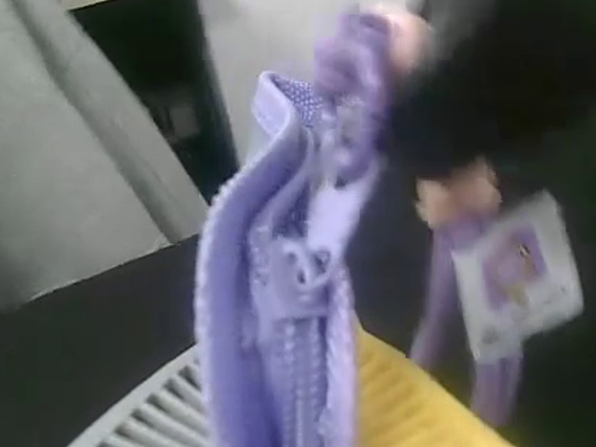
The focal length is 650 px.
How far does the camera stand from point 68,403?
34.9 centimetres

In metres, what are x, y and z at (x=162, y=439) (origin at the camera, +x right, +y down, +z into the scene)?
(-0.018, 0.028, 0.088)

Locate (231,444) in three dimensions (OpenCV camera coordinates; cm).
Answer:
(-0.8, 2.8, 8.4)

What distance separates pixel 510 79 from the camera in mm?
129

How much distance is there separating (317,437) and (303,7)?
1.362m

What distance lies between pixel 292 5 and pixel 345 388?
1.387m

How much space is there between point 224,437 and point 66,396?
0.297 metres

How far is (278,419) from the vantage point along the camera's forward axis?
8.8 cm

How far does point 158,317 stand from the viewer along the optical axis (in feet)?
1.264

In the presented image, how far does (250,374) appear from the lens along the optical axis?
9.0 cm

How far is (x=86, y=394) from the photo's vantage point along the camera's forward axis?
0.351m

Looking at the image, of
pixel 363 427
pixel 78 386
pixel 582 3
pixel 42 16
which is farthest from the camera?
pixel 42 16

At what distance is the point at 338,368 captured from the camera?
8.8 centimetres

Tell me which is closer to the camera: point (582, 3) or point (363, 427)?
point (363, 427)

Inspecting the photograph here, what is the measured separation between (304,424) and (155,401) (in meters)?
0.024

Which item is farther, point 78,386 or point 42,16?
point 42,16

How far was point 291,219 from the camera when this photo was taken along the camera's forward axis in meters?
0.102
